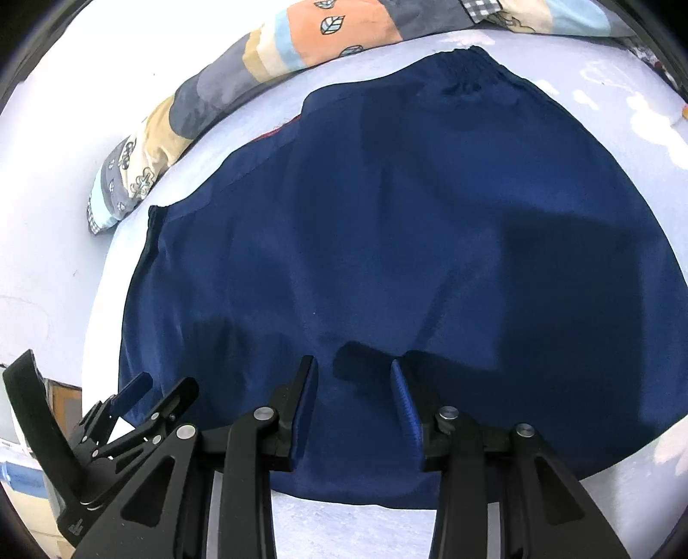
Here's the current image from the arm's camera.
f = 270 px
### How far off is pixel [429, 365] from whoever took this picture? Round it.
0.12 metres

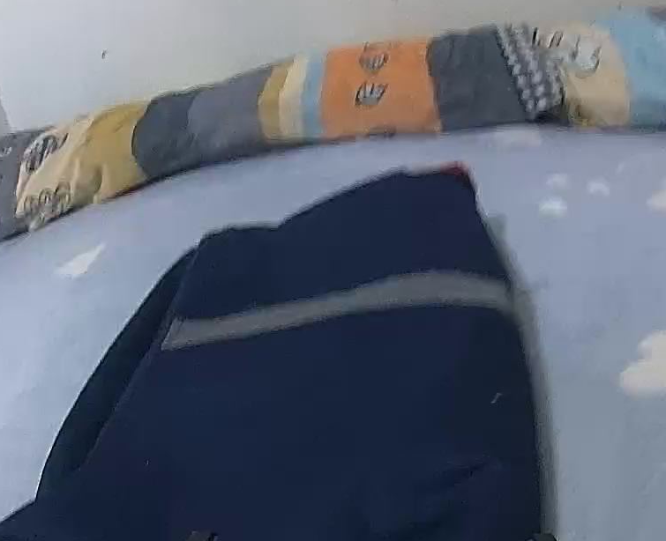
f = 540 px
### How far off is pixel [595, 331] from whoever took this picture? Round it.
0.31 metres

